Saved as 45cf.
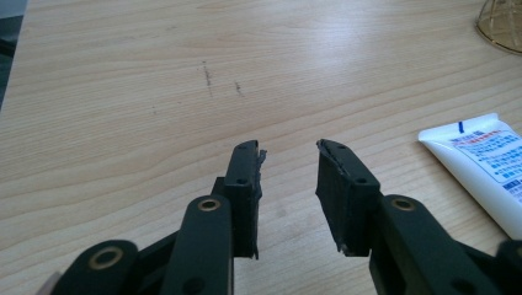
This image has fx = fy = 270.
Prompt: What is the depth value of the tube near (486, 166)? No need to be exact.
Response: 147 mm

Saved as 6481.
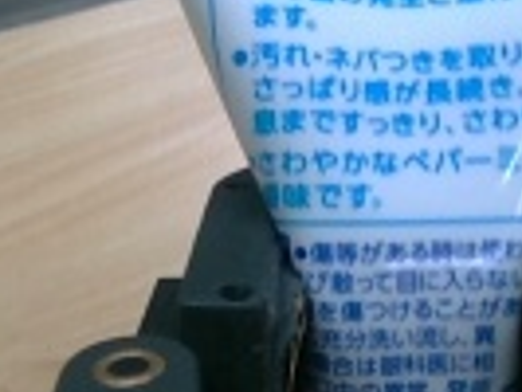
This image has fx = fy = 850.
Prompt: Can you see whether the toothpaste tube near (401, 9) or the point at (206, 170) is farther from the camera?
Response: The point at (206, 170)

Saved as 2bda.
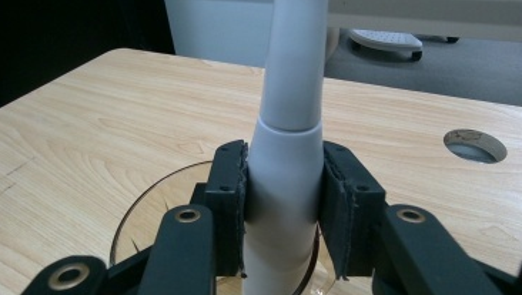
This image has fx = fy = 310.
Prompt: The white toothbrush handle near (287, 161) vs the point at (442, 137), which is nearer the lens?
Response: The white toothbrush handle near (287, 161)

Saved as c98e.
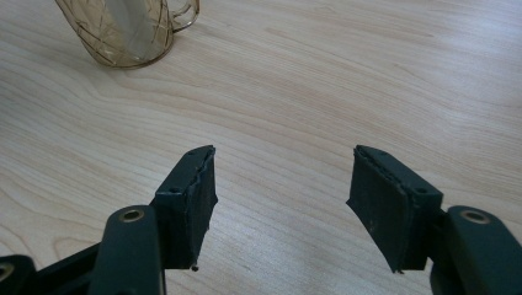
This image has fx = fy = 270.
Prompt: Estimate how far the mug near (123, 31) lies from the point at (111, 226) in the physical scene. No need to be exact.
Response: 181 mm

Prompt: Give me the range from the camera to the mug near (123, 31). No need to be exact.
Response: 195 mm

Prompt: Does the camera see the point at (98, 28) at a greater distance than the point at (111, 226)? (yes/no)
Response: Yes

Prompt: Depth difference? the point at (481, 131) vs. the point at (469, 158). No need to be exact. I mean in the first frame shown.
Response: 23 mm

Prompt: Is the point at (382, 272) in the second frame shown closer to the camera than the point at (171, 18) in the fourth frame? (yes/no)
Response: Yes

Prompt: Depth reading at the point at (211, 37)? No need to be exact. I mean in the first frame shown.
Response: 239 mm

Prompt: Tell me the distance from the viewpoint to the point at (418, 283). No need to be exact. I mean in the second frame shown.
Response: 86 mm

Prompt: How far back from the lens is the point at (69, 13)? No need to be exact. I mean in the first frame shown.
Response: 258 mm

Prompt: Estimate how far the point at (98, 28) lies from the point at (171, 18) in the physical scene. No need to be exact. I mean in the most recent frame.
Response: 60 mm

